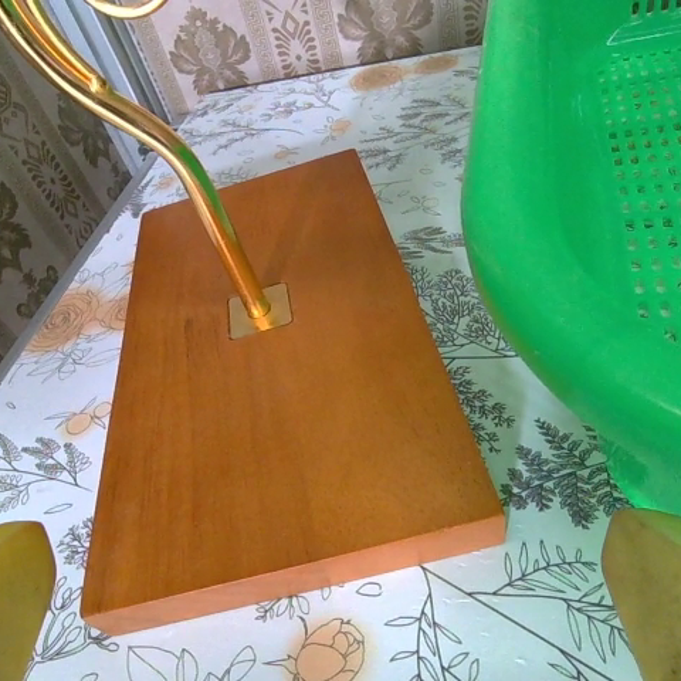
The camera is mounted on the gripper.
Straight-line distance, gripper fingertips to the floral cloth seen at column 519, row 609?
A: 15.8 centimetres
B: 7.8 centimetres

B

Side offset from my fingertips to the green basket seen at column 615, row 187?
A: 12.5 centimetres right
B: 12.5 centimetres left

A

In the gripper frame, where vertically is the green basket seen at column 615, row 187 compared with the gripper's line of pointing?
A: 2.9 centimetres up
B: 2.9 centimetres down

A

What forward distance along the approach axis separates the fingertips from the green basket seen at column 615, row 187?
A: 16.9 centimetres
B: 8.3 centimetres

A

